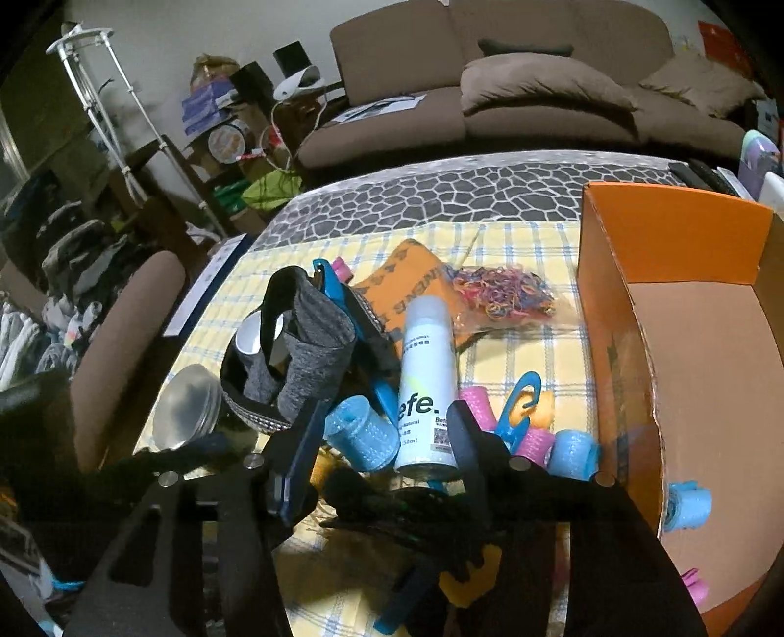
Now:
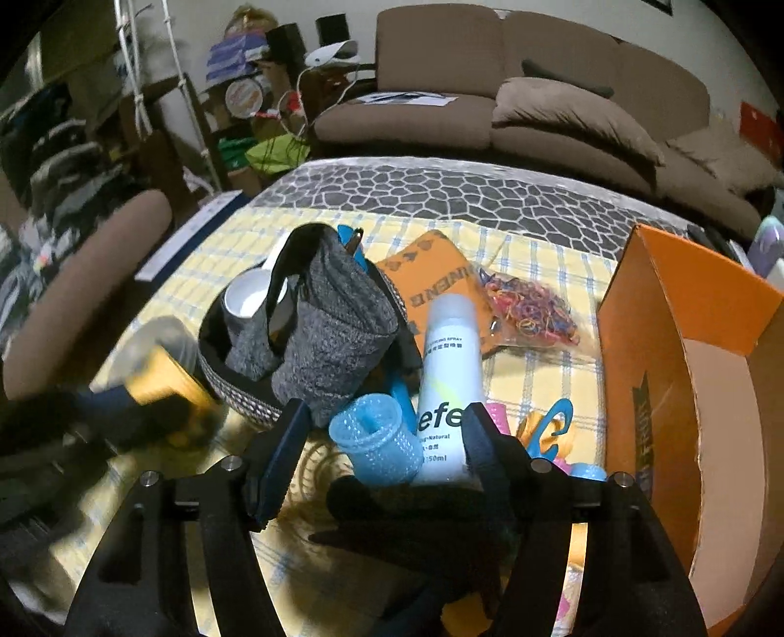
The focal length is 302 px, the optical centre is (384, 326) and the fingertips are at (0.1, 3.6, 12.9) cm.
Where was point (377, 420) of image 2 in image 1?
[355, 416]
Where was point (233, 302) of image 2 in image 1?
[243, 343]
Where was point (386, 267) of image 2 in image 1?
[372, 283]
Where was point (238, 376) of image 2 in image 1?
[253, 402]
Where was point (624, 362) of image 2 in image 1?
[599, 325]
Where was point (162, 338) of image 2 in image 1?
[192, 383]
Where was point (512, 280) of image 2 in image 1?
[479, 269]
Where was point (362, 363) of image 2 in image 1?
[328, 372]
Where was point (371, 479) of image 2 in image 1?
[359, 465]
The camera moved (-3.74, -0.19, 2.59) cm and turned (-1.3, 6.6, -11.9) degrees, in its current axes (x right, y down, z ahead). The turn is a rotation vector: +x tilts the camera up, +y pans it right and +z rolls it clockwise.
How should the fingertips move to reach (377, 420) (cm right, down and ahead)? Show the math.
Match in image 1: (355, 416)
Lens distortion: small
Without the rotation = (355, 416) rotated by (1.3, -6.6, 11.9) degrees = (302, 399)
Shift in x = 302 - 377 = -75 px
Pixels from centre = 302 - 384 = -82 px
Depth = (focal length · move right - pixels from centre · move ahead) / shift = (302 · (-3.74) - (-82) · 2.59) / (-75) = (-1129.48 - (-212.38)) / (-75) = -917.1 / (-75) = 12.2 cm
Right of the camera ≈ -0.3 cm
Down from the camera ≈ 4.0 cm
From the fingertips = (right, down, depth) - fingertips = (-0.3, 4.0, 12.2) - (0.1, 3.6, 12.9) = (-0.4, 0.4, -0.7) cm
Between the fingers? yes
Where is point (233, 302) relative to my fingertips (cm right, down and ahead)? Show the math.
Match in image 1: (243, 343)
Lens distortion: small
Without the rotation = (243, 343) rotated by (1.3, -6.6, 11.9) degrees = (198, 302)
Shift in x = 198 - 233 = -35 px
Pixels from centre = 198 - 384 = -186 px
Depth = (focal length · move right - pixels from centre · move ahead) / shift = (302 · (-3.74) - (-186) · 2.59) / (-35) = (-1129.48 - (-481.74)) / (-35) = -647.74 / (-35) = 18.5 cm
Right of the camera ≈ -10.2 cm
Down from the camera ≈ -1.6 cm
From the fingertips = (right, down, depth) - fingertips = (-10.2, -1.6, 18.5) - (0.1, 3.6, 12.9) = (-10.3, -5.2, 5.6) cm
Between the fingers? no
